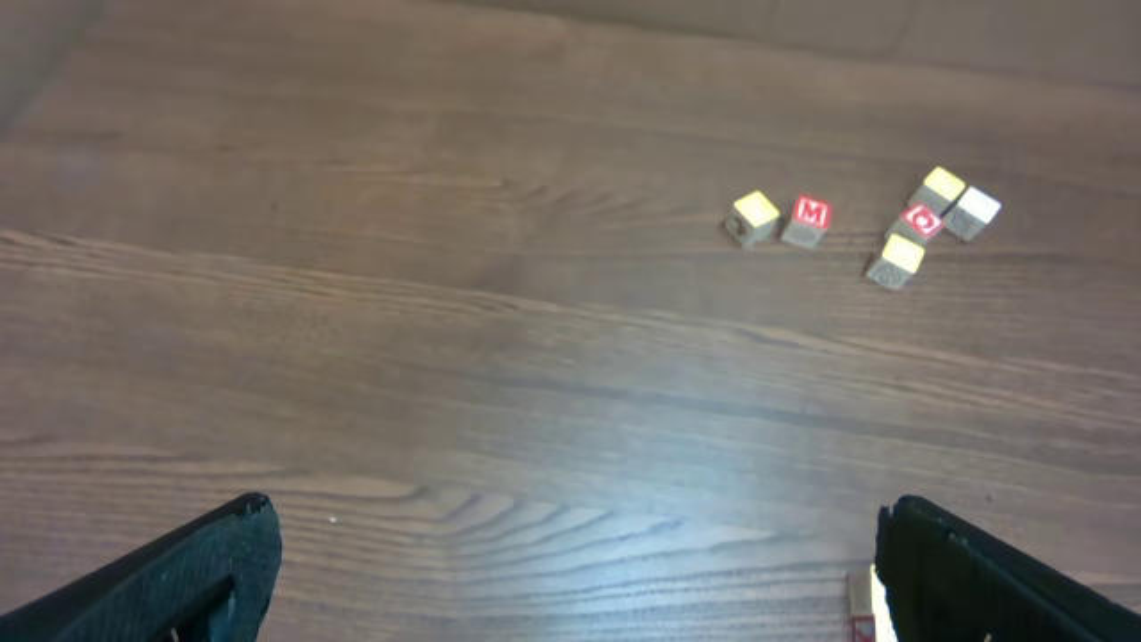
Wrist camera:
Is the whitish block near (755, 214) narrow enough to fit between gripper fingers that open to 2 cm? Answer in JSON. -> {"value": false}
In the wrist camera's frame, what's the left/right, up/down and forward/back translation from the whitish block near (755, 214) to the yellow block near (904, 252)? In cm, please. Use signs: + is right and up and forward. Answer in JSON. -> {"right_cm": 12.4, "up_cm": -3.3, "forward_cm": -0.9}
